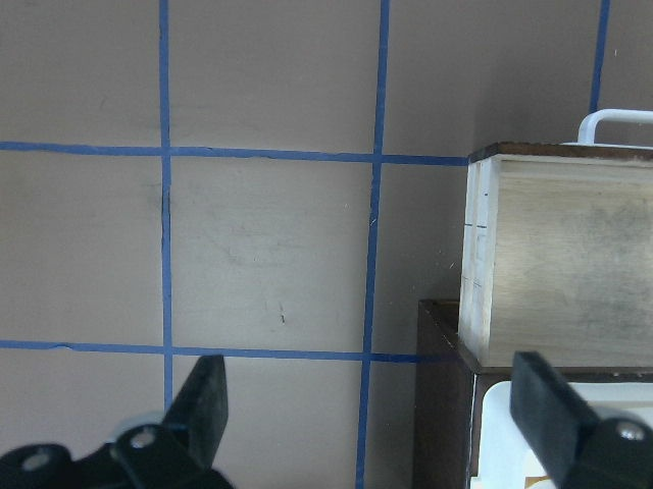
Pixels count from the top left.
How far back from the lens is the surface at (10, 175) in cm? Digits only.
54.2
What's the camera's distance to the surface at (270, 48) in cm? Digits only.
52.5
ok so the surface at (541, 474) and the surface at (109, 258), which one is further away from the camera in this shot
surface at (109, 258)
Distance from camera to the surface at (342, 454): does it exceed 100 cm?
No
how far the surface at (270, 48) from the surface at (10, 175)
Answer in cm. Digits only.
33.0
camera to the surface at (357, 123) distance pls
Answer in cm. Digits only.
53.7
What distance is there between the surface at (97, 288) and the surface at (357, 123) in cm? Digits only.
35.9
